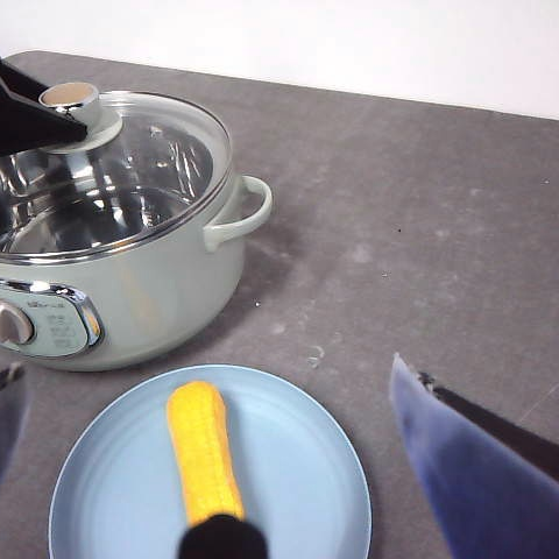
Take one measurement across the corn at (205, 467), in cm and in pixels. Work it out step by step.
Actual span ≈ 9.1 cm
Endpoints: (190, 382), (214, 514)
Span in the image = √((214 − 190)² + (514 − 382)²) = 134 px
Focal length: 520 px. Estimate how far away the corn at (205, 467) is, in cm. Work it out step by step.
Depth = focal length × actual span / span in the image = 520 × 9.1 / 134 = 35.3 cm
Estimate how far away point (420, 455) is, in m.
0.10
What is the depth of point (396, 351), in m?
0.43
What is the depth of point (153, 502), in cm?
7.9
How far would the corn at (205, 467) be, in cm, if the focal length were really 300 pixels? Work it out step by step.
Depth = focal length × actual span / span in the image = 300 × 9.1 / 134 = 20.4 cm
